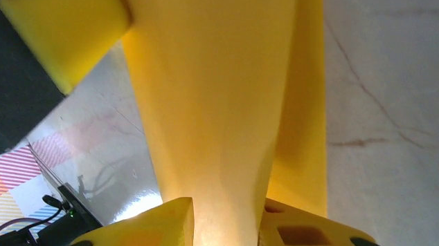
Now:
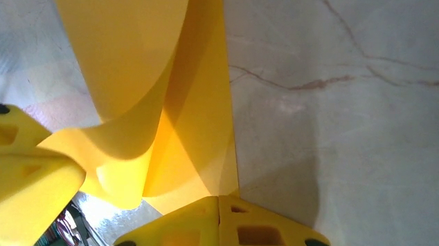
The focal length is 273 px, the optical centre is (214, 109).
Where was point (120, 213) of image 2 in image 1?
hidden
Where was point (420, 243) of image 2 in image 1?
out of view
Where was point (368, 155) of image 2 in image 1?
[405, 197]
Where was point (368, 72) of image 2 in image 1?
[400, 137]
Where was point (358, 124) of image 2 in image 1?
[394, 174]
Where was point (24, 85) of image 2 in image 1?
[55, 121]
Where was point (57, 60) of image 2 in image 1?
[97, 104]
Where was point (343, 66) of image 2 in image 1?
[379, 132]
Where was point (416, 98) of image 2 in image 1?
out of view
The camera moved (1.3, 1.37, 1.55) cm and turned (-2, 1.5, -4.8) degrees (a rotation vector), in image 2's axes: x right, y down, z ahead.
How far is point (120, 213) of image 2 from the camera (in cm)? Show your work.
In image 1: hidden, so can't triangulate
Estimated depth ~ 20.3 cm
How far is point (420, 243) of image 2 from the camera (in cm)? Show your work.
In image 1: out of view, so can't triangulate
Estimated depth ~ 5.0 cm
